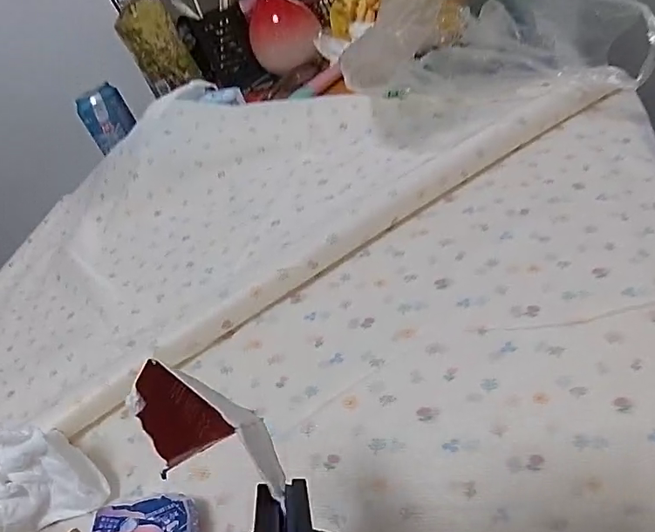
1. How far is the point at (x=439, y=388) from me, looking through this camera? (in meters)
about 0.239 meters
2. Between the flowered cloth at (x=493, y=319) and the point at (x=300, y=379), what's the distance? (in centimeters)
about 10.3 centimeters
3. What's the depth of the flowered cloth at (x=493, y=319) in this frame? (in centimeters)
about 26.0 centimeters
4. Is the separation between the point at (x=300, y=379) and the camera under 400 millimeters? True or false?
true
